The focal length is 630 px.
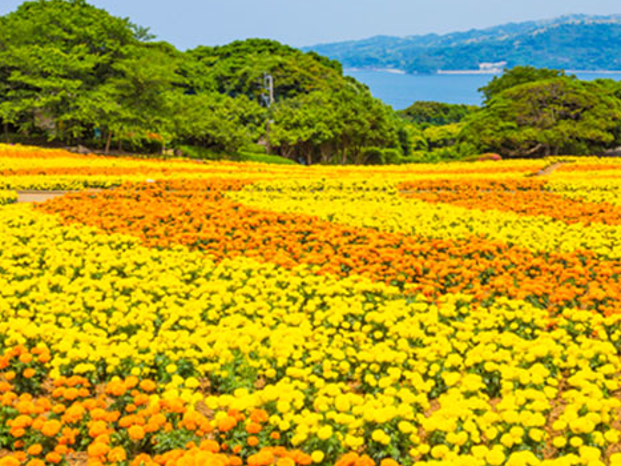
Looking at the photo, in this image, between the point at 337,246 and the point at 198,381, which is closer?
the point at 198,381

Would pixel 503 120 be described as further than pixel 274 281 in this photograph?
Yes

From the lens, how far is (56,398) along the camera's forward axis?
6.56 metres

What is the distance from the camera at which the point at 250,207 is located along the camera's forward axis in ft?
56.0

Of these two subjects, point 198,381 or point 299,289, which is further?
point 299,289

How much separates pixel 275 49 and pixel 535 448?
7447 cm

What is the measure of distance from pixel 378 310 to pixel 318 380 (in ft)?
8.85

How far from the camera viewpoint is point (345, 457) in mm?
4921

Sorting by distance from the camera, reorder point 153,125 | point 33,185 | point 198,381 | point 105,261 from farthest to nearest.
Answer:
point 153,125 > point 33,185 > point 105,261 > point 198,381

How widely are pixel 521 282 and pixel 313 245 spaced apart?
175 inches

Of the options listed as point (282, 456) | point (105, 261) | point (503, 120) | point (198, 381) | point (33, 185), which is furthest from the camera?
point (503, 120)

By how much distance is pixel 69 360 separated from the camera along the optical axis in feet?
22.5

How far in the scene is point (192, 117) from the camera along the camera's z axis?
42.0 metres

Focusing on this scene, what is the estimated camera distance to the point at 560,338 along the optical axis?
7.55 meters

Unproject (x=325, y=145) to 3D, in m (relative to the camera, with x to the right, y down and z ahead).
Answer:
(1.32, -7.31, 53.19)

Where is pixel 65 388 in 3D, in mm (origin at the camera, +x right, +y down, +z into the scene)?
(-2383, 1527, 6357)

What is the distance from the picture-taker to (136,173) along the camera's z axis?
82.1 feet

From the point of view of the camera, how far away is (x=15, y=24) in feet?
143

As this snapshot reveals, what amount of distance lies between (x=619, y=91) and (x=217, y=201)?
221ft

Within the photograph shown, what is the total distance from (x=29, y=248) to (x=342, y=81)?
174 ft

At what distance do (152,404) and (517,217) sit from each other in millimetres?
12117

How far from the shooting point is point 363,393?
686 cm

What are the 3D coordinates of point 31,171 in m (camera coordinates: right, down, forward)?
(-10.46, -2.30, 24.96)
